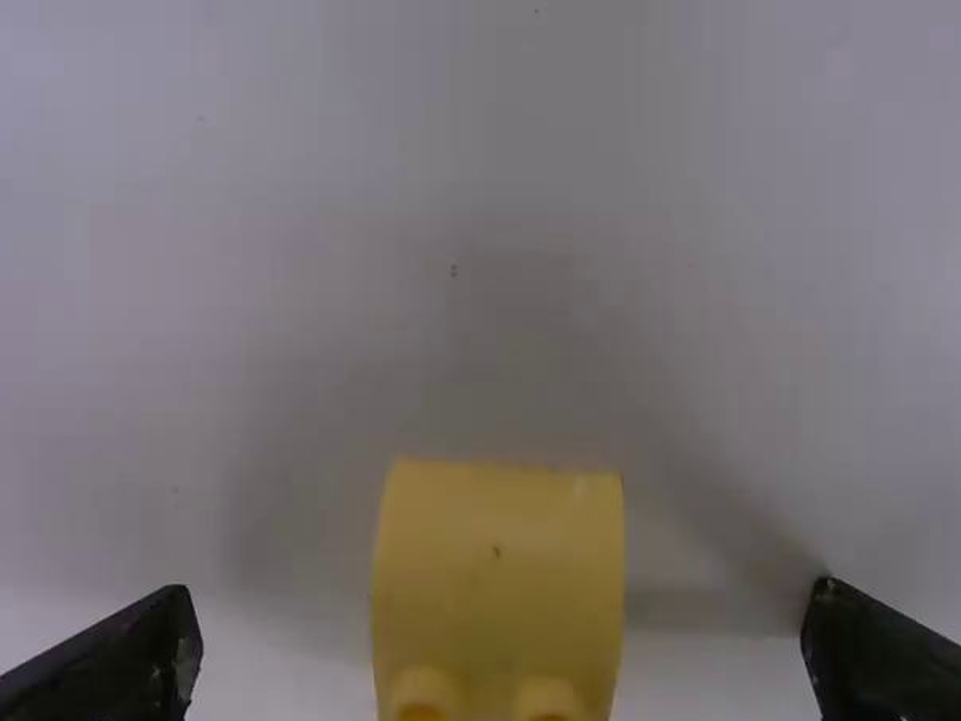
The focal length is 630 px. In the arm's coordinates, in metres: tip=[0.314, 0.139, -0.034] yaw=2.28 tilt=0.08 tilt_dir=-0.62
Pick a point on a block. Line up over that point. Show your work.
Block: at (497, 591)
Going straight down, the gripper lands at: (503, 618)
Gap right in the picture ≈ 0.000 m
Gap up in the picture ≈ 0.017 m
Picture right, in the arm's axes = (cos(yaw), sin(yaw)) = (cos(2.28), sin(2.28)) = (-0.651, 0.759)
Picture up, in the arm's axes = (-sin(yaw), cos(yaw)) = (-0.759, -0.651)
Move = gap right × picture right + gap up × picture up = 0.000 × (-0.651, 0.759) + 0.017 × (-0.759, -0.651) = (-0.013, -0.011) m
Target = tip + move = (0.314, 0.139) + (-0.013, -0.011) = (0.301, 0.128) m
Length of the move = √((-0.013)² + (-0.011)²) = 0.017 m
Lined up to begin with (within 0.02 m)? 0.017 < 0.02, so yes
